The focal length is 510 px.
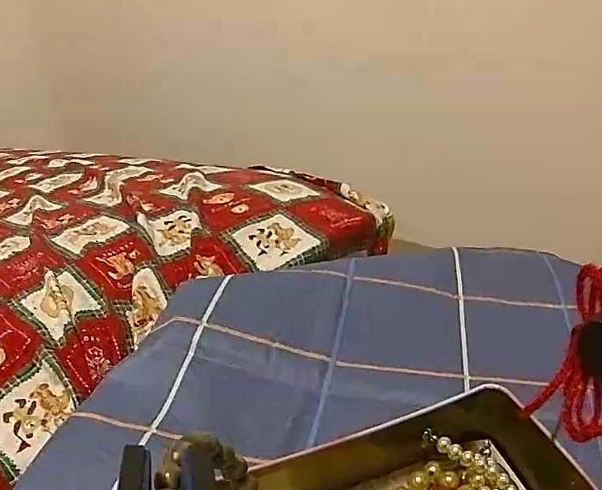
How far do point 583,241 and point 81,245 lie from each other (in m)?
1.241

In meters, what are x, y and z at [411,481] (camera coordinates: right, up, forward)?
(0.056, -0.103, 0.214)

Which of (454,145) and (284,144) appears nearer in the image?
(454,145)

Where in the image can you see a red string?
[590,412]

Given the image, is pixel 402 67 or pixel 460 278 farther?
pixel 402 67

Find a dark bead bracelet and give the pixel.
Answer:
(229, 463)

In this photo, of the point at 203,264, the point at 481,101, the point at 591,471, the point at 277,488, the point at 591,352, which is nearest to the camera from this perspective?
the point at 591,352

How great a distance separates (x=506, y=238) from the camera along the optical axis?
1357mm

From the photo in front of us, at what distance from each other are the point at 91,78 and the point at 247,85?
31.24 inches

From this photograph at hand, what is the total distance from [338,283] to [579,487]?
24.0cm

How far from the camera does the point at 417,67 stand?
1.297 meters

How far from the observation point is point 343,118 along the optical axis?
148.3 centimetres

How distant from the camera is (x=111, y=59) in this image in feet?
6.088

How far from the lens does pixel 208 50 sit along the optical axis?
1613 mm

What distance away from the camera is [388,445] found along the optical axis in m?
0.232

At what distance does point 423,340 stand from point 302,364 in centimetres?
8.9

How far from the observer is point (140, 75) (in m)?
1.817

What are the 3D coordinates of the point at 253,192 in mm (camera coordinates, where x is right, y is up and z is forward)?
(-56, 63, 613)

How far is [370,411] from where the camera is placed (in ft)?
0.966

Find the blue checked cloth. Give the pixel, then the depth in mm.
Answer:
(322, 337), 345 mm
